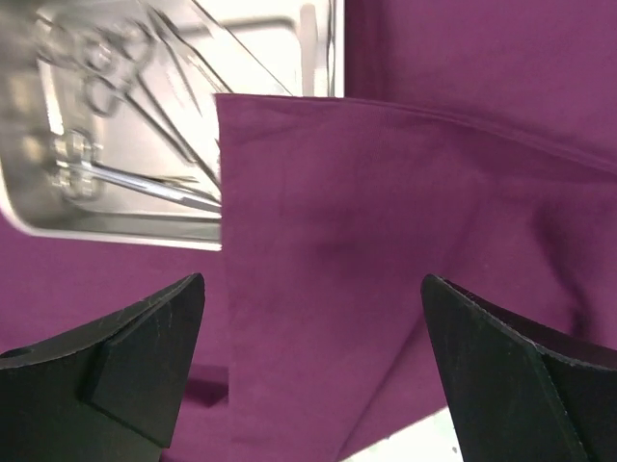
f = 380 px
> How much is the distance from the instruments located at (147, 108) to the tray located at (116, 229)?
Looks like 0.084 meters.
> The instruments located at (147, 108) — depth?
0.247 meters.
> What's the distance to point (112, 427) from the camera position?
Maybe 0.082 meters.
> What's the length of the vector from point (197, 254) to point (112, 427)?
Roughly 0.190 meters in a straight line.
> How much distance separates the camera from point (315, 133)?
The depth is 0.200 meters.
> Quick one: depth of point (373, 150)?
The depth is 0.202 meters.
